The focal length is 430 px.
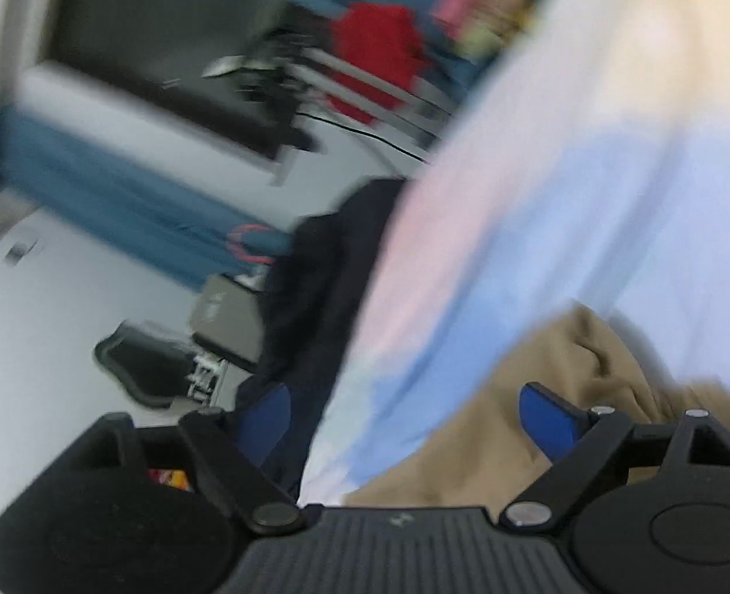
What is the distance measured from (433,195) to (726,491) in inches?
20.02

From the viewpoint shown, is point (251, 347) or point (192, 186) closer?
point (251, 347)

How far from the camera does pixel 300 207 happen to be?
1915 millimetres

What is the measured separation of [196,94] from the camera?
67.19 inches

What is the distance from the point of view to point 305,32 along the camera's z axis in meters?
1.088

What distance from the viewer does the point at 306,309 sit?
0.582m

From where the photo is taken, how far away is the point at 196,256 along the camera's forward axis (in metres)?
2.013

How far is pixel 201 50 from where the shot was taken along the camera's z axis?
1572 millimetres

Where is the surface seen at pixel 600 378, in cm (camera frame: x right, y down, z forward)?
(10.4, 3.7, 17.0)

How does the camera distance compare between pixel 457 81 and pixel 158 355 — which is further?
pixel 158 355

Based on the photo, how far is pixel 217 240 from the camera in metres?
1.968

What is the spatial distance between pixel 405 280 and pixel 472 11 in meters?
0.983

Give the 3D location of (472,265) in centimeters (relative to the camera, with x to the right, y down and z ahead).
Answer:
(9.6, -2.9, 37.5)

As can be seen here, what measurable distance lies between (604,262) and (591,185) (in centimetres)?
5.6

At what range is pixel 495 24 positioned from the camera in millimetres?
921

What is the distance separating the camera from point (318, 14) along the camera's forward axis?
1232 millimetres

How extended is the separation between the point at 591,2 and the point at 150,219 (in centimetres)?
205.0

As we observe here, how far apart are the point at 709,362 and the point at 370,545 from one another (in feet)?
0.608

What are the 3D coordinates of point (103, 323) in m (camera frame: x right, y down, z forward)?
(-1.252, 0.130, 1.786)

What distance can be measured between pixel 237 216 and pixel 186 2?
103.3 centimetres

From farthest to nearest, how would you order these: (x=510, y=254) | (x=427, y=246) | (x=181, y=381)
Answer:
1. (x=181, y=381)
2. (x=427, y=246)
3. (x=510, y=254)

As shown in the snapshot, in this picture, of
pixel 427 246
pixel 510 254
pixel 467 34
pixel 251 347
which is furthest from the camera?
pixel 251 347
